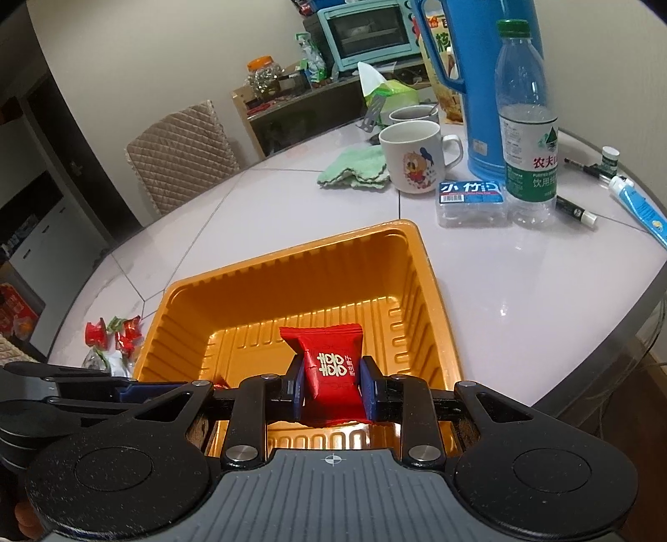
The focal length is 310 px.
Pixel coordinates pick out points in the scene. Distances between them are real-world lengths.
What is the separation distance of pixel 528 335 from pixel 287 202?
0.412m

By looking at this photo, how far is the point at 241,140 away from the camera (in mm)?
1357

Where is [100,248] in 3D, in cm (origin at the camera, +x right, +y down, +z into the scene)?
(-242.1, -41.1, 255.7)

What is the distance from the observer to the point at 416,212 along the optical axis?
38.1 centimetres

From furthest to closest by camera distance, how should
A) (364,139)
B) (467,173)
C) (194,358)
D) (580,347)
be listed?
(364,139) → (467,173) → (194,358) → (580,347)

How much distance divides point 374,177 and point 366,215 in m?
0.070

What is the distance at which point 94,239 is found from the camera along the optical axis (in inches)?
97.83

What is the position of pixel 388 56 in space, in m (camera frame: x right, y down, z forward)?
(0.226, -0.960, 1.020)

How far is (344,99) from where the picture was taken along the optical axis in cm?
134.6

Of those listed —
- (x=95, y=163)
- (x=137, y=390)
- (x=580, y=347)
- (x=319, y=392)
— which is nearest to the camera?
(x=319, y=392)

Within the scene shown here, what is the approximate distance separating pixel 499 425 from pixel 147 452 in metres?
0.080

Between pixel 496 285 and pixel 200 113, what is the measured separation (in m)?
1.249

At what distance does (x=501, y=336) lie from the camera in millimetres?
236

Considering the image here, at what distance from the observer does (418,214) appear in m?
0.377

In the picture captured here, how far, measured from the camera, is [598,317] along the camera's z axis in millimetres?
207

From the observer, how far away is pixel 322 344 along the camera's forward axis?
0.443 ft

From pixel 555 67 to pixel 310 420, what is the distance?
2.183 feet

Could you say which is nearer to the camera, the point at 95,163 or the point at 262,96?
the point at 262,96

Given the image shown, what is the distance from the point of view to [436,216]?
366 millimetres

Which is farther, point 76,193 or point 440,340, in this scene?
point 76,193

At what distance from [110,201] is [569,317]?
346.7 cm

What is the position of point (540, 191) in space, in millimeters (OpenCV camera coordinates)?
(217, -101, 263)

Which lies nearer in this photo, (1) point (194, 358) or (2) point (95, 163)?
(1) point (194, 358)
